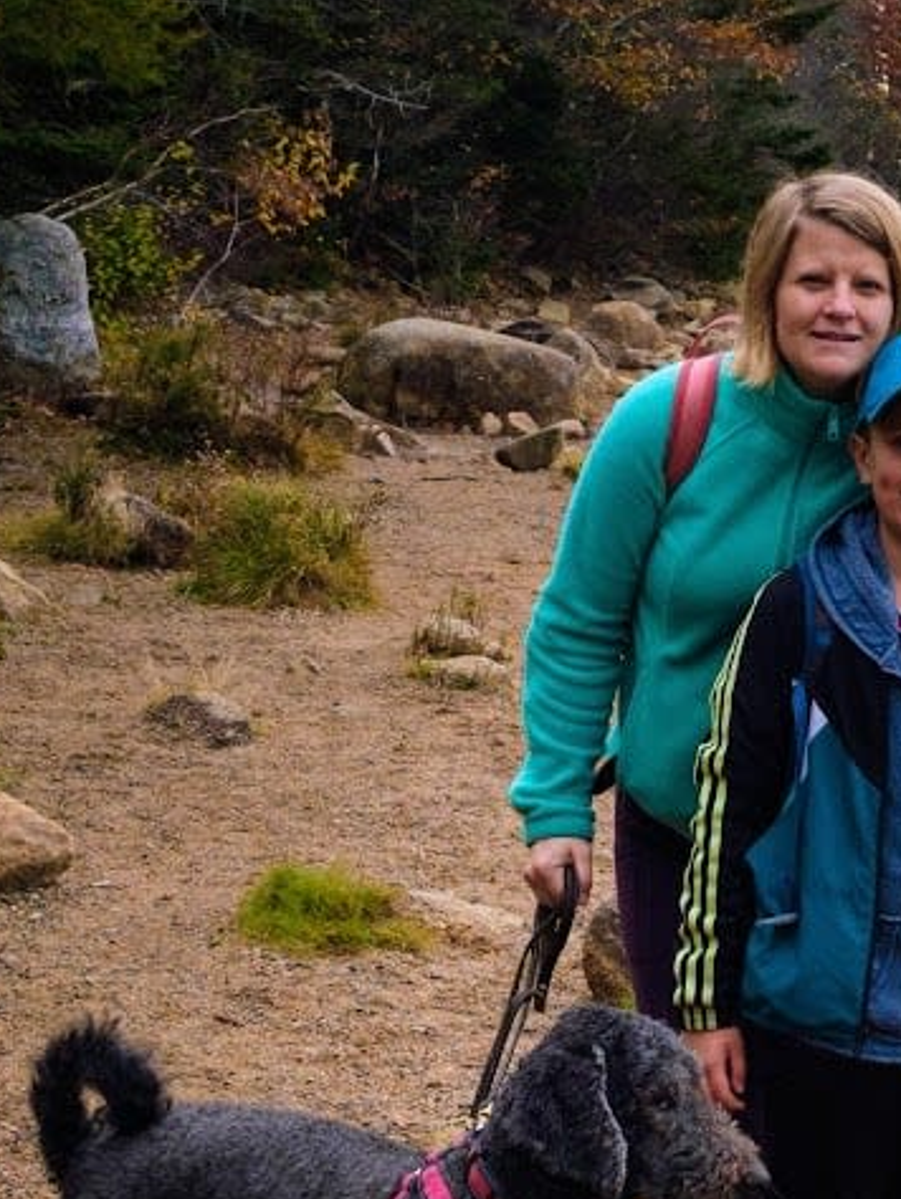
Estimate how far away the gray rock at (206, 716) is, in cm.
834.4
